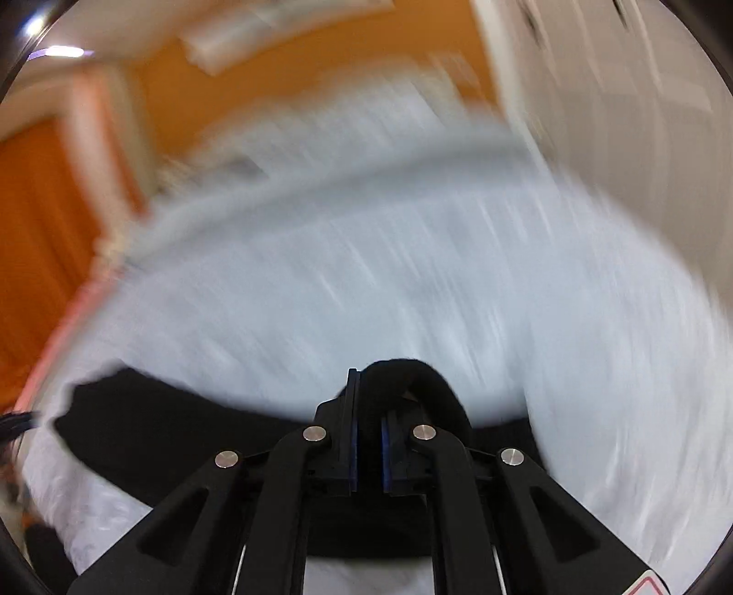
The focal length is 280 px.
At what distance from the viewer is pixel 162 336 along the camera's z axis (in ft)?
1.75

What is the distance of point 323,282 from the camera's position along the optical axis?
496 millimetres

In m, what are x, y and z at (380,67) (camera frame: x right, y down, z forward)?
(0.082, -1.603, 1.382)

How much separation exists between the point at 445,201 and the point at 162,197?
7.520 feet

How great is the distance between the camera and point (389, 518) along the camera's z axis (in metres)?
0.17

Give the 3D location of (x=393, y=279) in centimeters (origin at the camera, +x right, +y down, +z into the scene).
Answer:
(3.8, -4.4, 44.0)

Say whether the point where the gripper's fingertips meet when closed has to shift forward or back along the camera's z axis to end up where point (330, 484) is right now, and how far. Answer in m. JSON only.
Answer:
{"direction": "back", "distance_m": 0.062}

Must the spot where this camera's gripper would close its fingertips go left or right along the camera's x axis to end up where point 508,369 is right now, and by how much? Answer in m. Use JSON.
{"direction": "right", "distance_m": 0.138}

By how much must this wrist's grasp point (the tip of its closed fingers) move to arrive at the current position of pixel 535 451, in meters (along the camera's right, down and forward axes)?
(0.135, 0.081, 0.052)

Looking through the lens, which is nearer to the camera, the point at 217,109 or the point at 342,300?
the point at 342,300

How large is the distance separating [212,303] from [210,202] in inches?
28.41

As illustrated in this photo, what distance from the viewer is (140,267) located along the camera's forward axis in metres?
1.03

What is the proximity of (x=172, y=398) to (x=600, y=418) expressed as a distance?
535 millimetres

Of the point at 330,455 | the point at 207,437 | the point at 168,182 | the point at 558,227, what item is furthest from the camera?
the point at 168,182

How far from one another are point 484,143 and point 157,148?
2.62 m

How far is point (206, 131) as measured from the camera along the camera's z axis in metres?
1.65

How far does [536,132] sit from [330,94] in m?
1.46

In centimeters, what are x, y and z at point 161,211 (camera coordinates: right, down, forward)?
(-167.0, -77.9, 175.4)

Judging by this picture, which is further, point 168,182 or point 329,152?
point 168,182

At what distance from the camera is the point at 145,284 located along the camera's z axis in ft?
3.26

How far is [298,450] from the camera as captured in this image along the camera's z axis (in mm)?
71

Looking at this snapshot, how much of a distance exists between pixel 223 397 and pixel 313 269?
30.3 cm

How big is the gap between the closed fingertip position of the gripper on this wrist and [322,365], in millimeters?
217

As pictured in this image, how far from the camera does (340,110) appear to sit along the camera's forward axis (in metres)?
1.46

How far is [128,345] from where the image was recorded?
0.57 m

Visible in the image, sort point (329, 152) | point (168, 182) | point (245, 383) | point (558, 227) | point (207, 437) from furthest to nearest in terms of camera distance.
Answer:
point (168, 182)
point (329, 152)
point (558, 227)
point (245, 383)
point (207, 437)

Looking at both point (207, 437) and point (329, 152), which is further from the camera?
point (329, 152)
